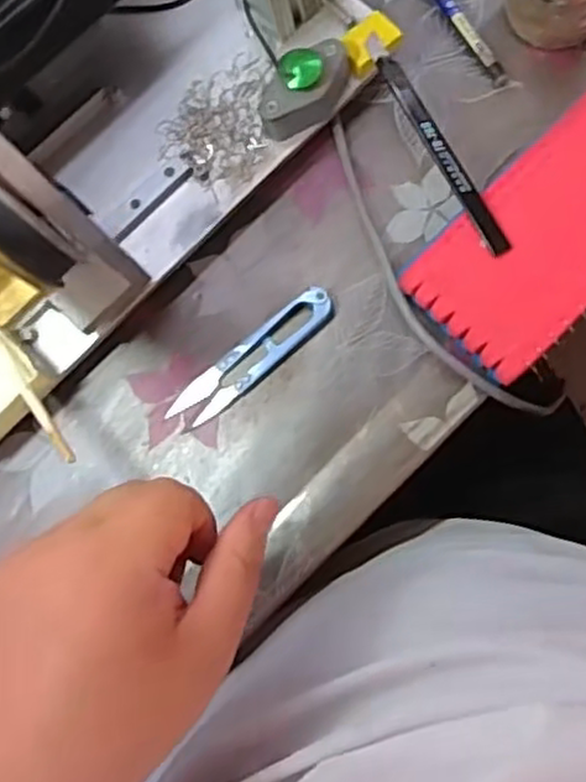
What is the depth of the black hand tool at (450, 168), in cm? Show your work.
Edges: (381, 56), (504, 253)
True size across the line of sight ≈ 12.3 cm
Size in pixels = √((504 - 381)² + (253 - 56)²) = 232 px
Focal length ≈ 810 px
Distance from the camera = focal length · true size / size in pixels = 810 · 12.3 / 232 = 42.9 cm
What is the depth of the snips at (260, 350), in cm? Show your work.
Edges: (168, 420), (328, 292)
True size across the line of sight ≈ 10.9 cm
Size in pixels = √((328 - 168)² + (420 - 292)²) = 205 px
Distance from the camera = focal length · true size / size in pixels = 810 · 10.9 / 205 = 43.1 cm
